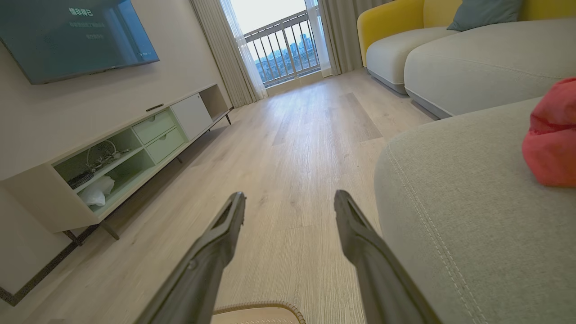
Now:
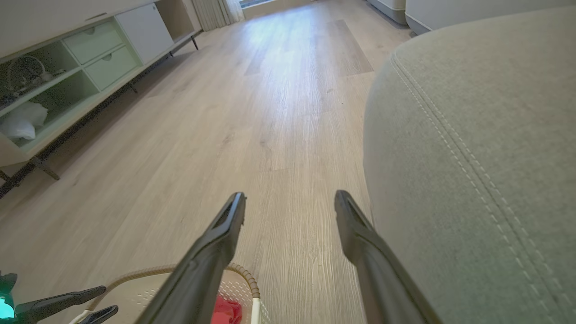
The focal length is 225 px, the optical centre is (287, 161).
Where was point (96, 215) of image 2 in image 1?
[154, 270]
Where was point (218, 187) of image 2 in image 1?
[257, 243]
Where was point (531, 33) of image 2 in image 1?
[463, 131]
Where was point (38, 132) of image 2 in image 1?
[106, 199]
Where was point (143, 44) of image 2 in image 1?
[190, 125]
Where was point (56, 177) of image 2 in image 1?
[117, 237]
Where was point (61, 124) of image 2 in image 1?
[125, 193]
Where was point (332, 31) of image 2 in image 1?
[344, 103]
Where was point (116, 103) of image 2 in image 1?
[163, 173]
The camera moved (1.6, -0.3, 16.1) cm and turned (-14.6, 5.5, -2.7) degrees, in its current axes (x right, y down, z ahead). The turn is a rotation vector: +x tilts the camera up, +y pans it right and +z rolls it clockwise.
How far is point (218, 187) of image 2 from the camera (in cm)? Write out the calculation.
Match in image 1: (257, 243)
Lens distortion: small
Corrected for the turn = (257, 243) rotated by (14.6, -5.5, 2.7) degrees = (235, 181)
Shift in x = 235 - 218 = 17 px
Pixels from centre = 235 - 287 = -52 px
Depth = (focal length * move right - pixels from centre * move ahead) / shift = (225 * 1.6 - (-52) * 16.1) / 17 = (360 - (-837.2)) / 17 = 1197.2 / 17 = 70.4 cm
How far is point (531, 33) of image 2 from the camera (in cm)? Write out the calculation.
Match in image 1: (463, 131)
Lens distortion: too large to triangulate
Depth by eye ~ 21.2 cm
